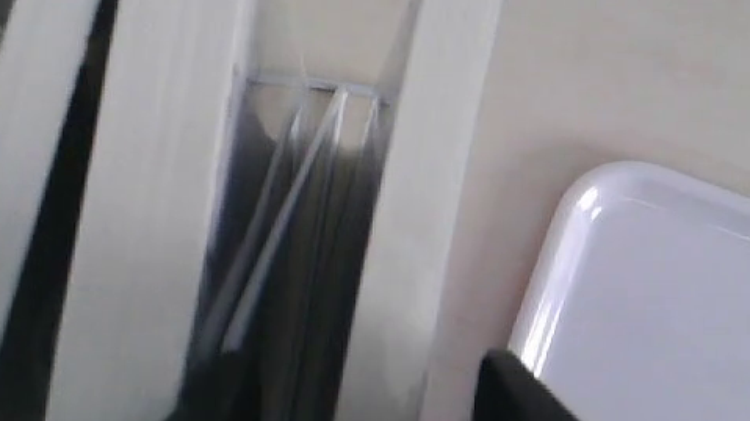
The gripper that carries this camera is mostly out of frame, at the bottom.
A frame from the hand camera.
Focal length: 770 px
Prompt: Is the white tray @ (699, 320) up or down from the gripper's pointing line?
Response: down

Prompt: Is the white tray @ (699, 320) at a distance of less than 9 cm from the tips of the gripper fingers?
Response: no

